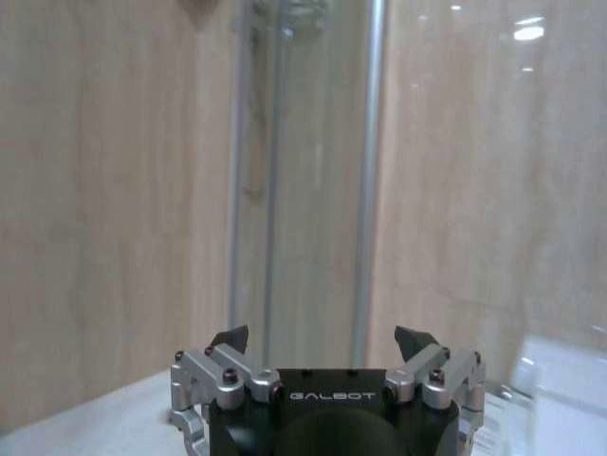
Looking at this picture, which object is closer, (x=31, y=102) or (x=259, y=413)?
(x=259, y=413)

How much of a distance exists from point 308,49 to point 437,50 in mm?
324

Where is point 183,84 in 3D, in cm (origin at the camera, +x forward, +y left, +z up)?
(97.1, 38.5, 34.8)

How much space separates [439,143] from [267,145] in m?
0.479

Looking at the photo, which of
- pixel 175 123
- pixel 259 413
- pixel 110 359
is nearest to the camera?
pixel 259 413

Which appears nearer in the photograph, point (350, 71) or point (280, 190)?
point (350, 71)

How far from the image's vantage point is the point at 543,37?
0.578 metres

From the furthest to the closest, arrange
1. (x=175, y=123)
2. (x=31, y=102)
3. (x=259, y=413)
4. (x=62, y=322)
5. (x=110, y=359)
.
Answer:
(x=175, y=123) → (x=110, y=359) → (x=62, y=322) → (x=31, y=102) → (x=259, y=413)

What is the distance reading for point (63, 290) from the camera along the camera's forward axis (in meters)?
0.756

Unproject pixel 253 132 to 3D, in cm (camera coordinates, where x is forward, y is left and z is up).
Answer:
(92.5, 15.5, 22.2)

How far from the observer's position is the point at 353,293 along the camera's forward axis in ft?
2.569

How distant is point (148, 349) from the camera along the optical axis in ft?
3.105

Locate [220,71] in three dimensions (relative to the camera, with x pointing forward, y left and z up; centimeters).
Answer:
(96.3, 26.5, 37.4)

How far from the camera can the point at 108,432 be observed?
77.2 centimetres

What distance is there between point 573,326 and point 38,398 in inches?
45.81

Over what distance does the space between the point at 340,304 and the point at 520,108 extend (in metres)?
0.502

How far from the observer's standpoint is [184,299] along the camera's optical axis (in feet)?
3.367

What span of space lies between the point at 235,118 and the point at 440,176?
0.605m

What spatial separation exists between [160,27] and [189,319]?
2.254 ft

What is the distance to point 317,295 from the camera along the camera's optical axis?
0.844 meters

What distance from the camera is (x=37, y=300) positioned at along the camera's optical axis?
71.7 centimetres

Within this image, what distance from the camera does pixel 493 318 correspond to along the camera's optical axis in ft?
2.072

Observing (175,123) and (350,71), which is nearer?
(350,71)
